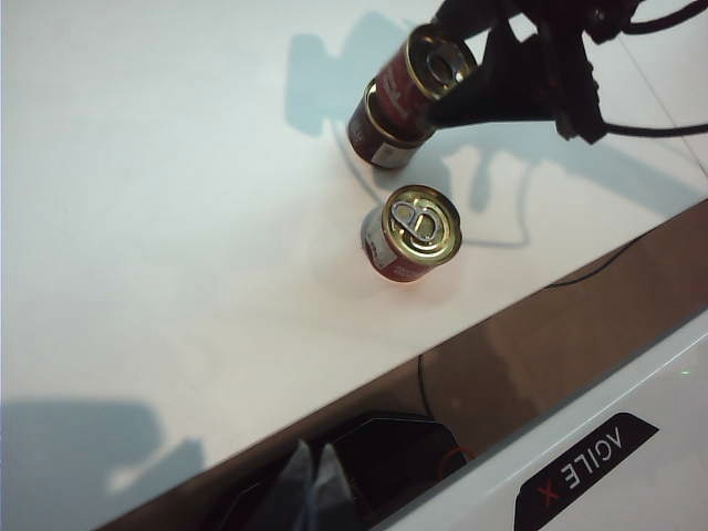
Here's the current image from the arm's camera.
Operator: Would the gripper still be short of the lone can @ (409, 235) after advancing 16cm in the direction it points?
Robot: Yes.
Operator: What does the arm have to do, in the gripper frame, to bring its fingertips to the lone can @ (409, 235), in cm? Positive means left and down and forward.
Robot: (-3.5, 4.9, 20.8)
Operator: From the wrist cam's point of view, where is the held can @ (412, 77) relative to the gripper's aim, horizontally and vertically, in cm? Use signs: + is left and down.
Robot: (-3.4, -3.5)
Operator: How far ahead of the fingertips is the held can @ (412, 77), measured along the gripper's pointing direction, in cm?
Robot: 23.4
